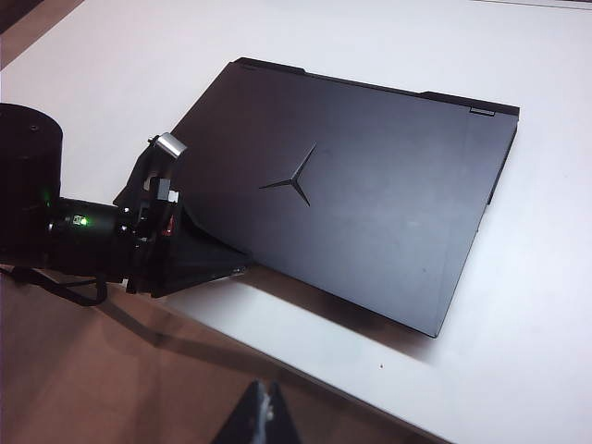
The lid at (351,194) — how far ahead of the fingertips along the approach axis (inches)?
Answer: 11.8 inches
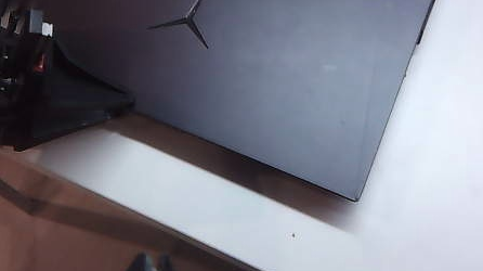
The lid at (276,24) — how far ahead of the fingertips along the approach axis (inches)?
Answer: 12.0 inches
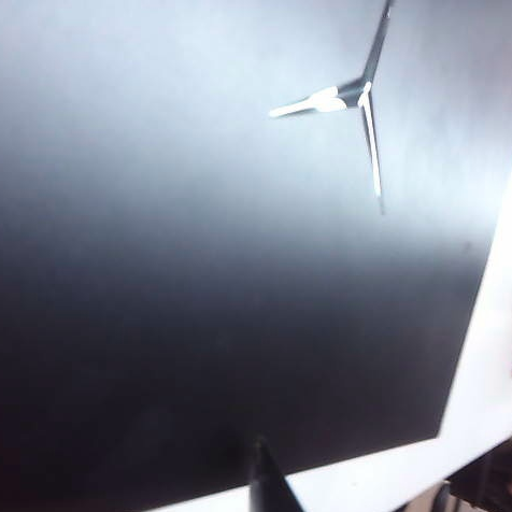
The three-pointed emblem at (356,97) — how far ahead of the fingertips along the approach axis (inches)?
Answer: 2.3 inches
